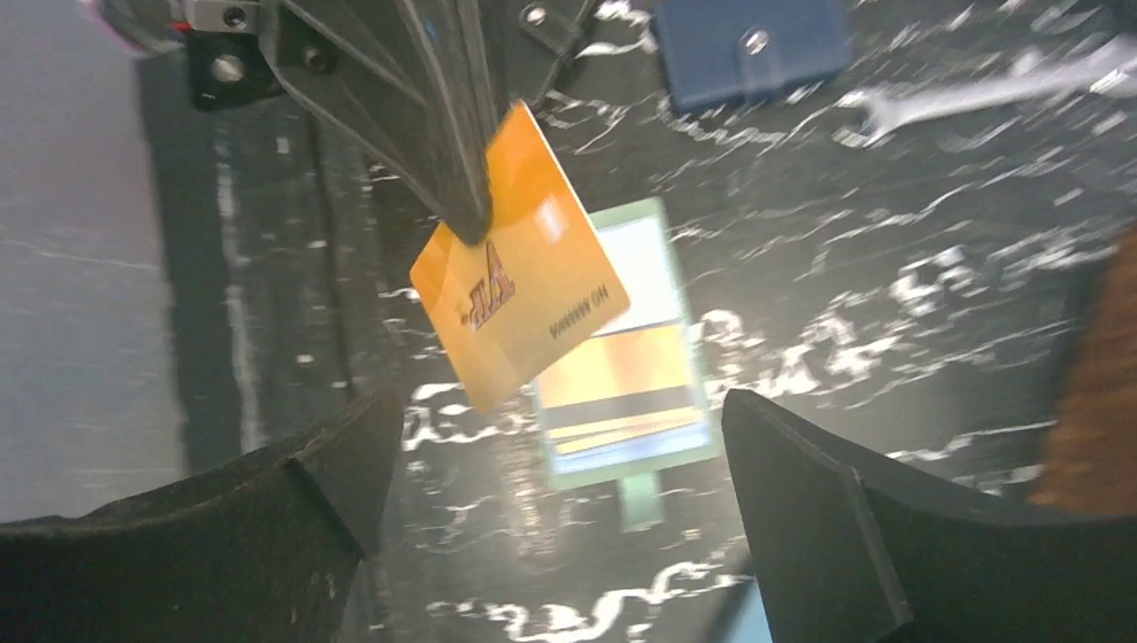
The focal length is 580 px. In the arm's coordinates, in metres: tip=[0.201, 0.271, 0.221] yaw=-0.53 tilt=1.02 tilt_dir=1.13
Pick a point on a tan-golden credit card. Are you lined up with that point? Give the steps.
Tan-golden credit card: pixel (519, 294)
Going straight down, the gripper lands at: (608, 407)
Error right in the image: about -0.009 m
Error up in the image: about 0.026 m
Image right, in the arm's axes = (cos(yaw), sin(yaw)) = (cos(-0.53), sin(-0.53)) = (0.863, -0.506)
Image up, in the arm's axes = (-sin(yaw), cos(yaw)) = (0.506, 0.863)
Move = error right * image right + error up * image up = -0.009 * (0.863, -0.506) + 0.026 * (0.506, 0.863) = (0.005, 0.027) m
Target = tip + move = (0.201, 0.271) + (0.005, 0.027) = (0.206, 0.298) m
Length of the move = sqrt(0.005^2 + 0.027^2) = 0.027 m
Lined up (within 0.02 m)? 0.027 >= 0.02, so no
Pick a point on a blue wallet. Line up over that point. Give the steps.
Blue wallet: pixel (747, 50)
Going straight down, the gripper lands at: (608, 407)
Error right in the image: about 0.087 m
Error up in the image: about 0.207 m
Image right, in the arm's axes = (cos(yaw), sin(yaw)) = (cos(-0.53), sin(-0.53)) = (0.863, -0.506)
Image up, in the arm's axes = (-sin(yaw), cos(yaw)) = (0.506, 0.863)
Move = error right * image right + error up * image up = 0.087 * (0.863, -0.506) + 0.207 * (0.506, 0.863) = (0.180, 0.135) m
Target = tip + move = (0.201, 0.271) + (0.180, 0.135) = (0.381, 0.406) m
Length of the move = sqrt(0.180^2 + 0.135^2) = 0.225 m
Lined up already (within 0.02 m)? 0.225 >= 0.02, so no
